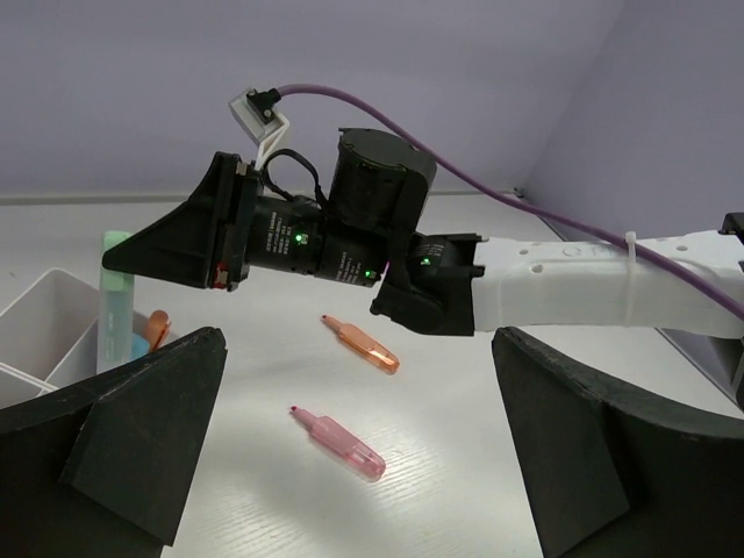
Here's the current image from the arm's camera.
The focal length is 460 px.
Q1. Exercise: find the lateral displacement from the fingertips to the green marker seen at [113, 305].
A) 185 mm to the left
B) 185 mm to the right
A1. A

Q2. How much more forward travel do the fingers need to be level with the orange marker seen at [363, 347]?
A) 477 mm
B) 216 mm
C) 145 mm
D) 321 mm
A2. B

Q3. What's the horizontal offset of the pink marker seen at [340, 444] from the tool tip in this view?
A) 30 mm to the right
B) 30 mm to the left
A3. B

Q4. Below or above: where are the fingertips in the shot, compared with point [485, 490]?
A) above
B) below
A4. A

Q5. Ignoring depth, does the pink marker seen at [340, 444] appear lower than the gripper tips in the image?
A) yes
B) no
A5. A

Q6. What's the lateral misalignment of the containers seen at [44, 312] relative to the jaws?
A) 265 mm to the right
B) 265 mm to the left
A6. B

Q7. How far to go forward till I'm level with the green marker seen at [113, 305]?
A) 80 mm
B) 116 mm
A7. B

